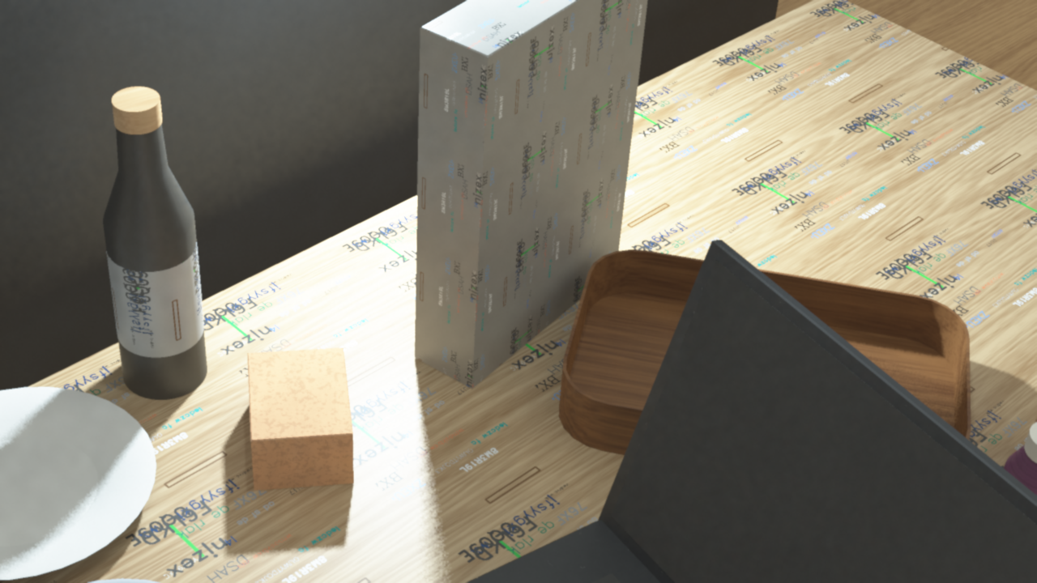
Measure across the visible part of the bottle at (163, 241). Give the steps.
Real size ≈ 5.9 cm
Endpoints: (106, 247), (195, 239)
Apparent size = √((195 - 106)² + (247 - 239)²) = 89 px
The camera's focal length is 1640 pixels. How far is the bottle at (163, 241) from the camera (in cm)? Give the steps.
Depth = focal length × real size / apparent size = 1640 × 5.9 / 89 = 108.7 cm
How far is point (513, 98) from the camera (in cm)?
106.1
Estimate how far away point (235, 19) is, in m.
1.227
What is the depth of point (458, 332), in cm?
116.4
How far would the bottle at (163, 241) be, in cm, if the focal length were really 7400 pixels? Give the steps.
Depth = focal length × real size / apparent size = 7400 × 5.9 / 89 = 490.6 cm
